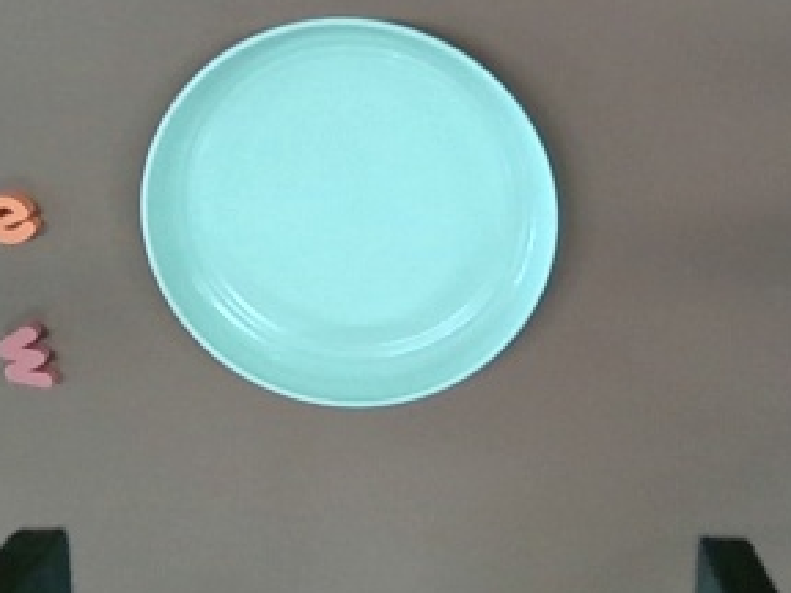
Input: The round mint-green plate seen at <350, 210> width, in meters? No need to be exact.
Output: 0.20 meters
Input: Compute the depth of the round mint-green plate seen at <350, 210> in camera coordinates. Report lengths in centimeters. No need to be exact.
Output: 53 centimeters
